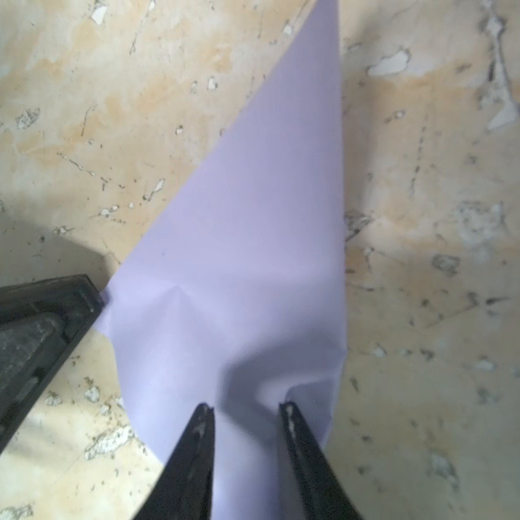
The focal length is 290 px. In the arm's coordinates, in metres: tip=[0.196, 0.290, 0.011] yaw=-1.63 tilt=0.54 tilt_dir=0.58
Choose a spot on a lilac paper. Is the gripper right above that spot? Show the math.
Lilac paper: pixel (223, 320)
Spot straight below the gripper: (244, 411)
Gap right in the picture ~ -0.008 m
Gap up in the picture ~ 0.029 m
Picture right, in the arm's axes = (cos(yaw), sin(yaw)) = (cos(-1.63), sin(-1.63)) = (-0.059, -0.998)
Picture up, in the arm's axes = (-sin(yaw), cos(yaw)) = (0.998, -0.059)
Move = gap right * picture right + gap up * picture up = -0.008 * (-0.059, -0.998) + 0.029 * (0.998, -0.059) = (0.029, 0.006) m
New position = tip + move = (0.196, 0.290) + (0.029, 0.006) = (0.225, 0.296) m
Distance to move = sqrt(0.029**2 + 0.006**2) = 0.030 m
Lined up (within 0.02 m)? 0.030 >= 0.02, so no
